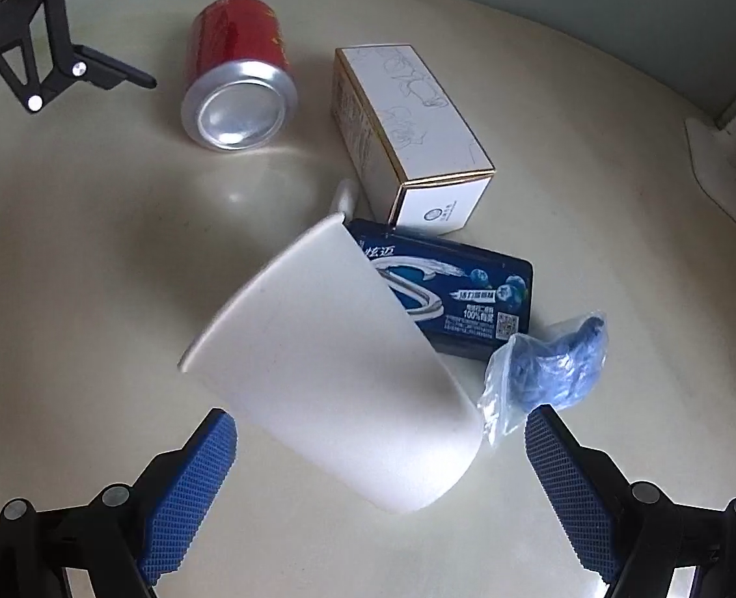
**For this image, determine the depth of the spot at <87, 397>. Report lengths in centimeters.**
Maybe 15.3 centimeters.

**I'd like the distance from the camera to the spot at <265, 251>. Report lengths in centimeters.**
It's 19.4 centimeters away.

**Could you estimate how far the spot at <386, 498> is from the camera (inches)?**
The depth is 4.7 inches.

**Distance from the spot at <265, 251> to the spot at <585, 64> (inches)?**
Approximately 14.9 inches.

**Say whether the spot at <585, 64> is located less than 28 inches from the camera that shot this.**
Yes.

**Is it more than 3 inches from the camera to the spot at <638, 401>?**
Yes.

